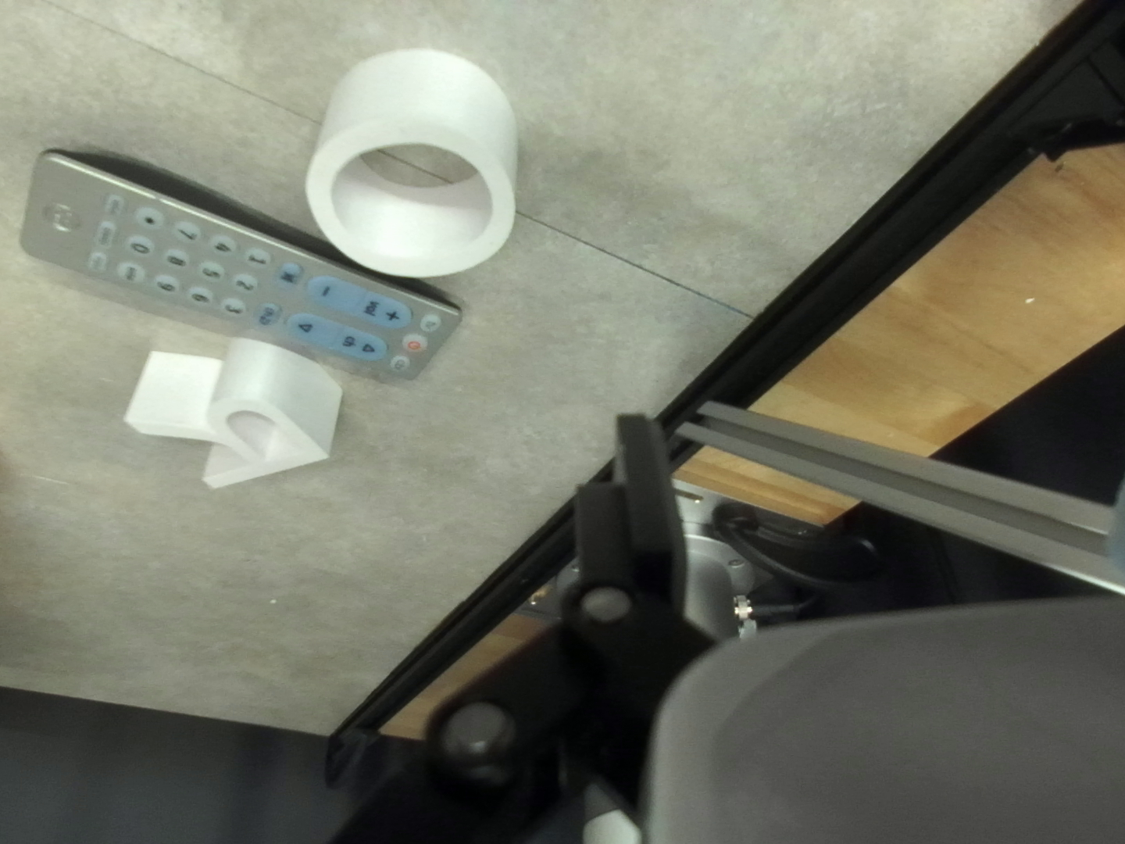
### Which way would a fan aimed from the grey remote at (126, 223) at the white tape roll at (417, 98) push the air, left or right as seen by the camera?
Right.

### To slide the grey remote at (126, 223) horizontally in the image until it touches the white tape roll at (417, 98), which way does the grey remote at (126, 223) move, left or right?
Right.

